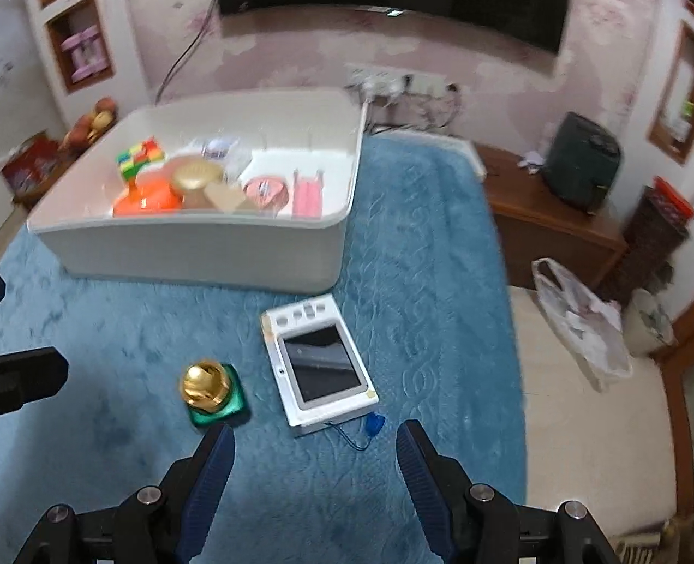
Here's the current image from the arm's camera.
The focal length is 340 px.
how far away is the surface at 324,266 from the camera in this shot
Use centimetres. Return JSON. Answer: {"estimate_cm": 23.8}
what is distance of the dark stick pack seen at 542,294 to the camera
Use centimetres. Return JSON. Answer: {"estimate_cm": null}
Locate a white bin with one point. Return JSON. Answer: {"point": [202, 255]}
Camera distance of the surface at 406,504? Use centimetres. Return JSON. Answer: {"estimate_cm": 17.2}
